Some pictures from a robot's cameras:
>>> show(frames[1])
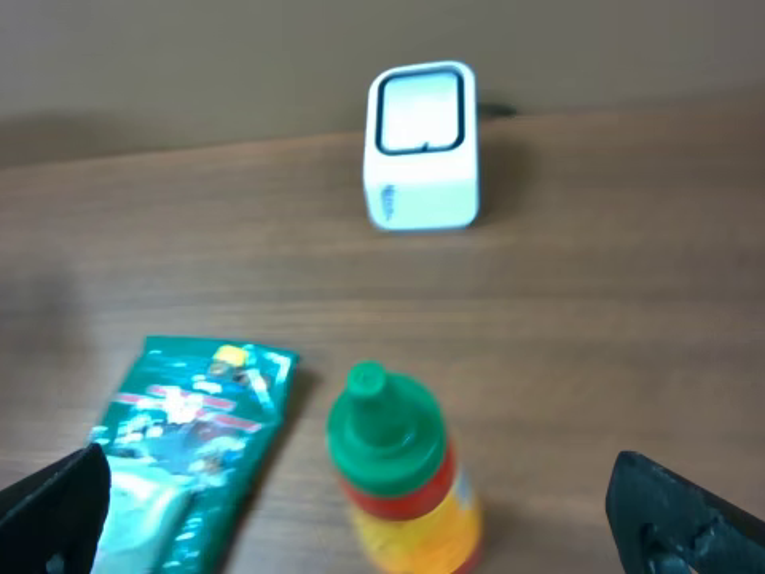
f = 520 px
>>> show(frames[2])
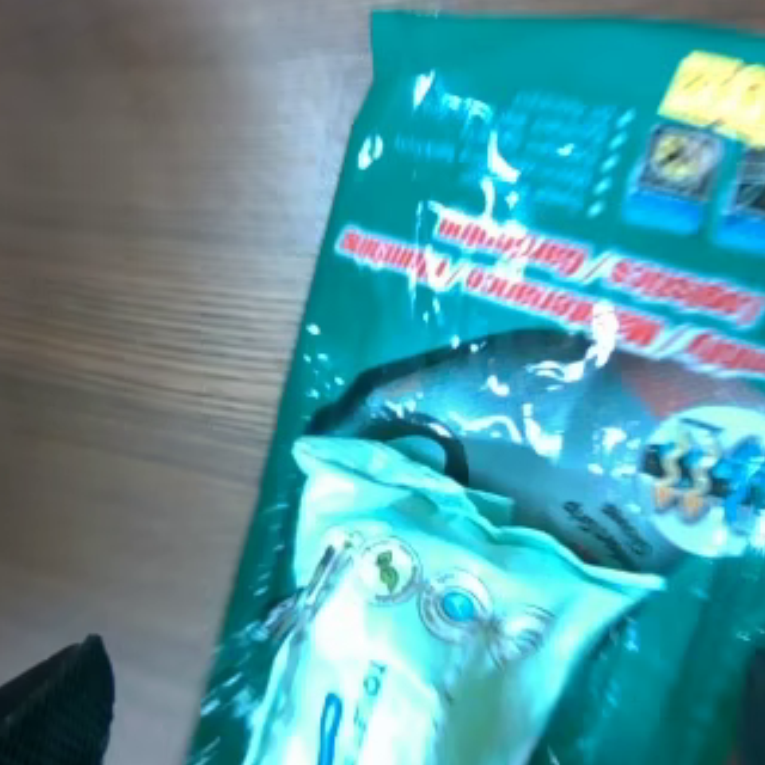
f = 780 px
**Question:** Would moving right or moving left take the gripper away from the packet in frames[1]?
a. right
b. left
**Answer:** a. right

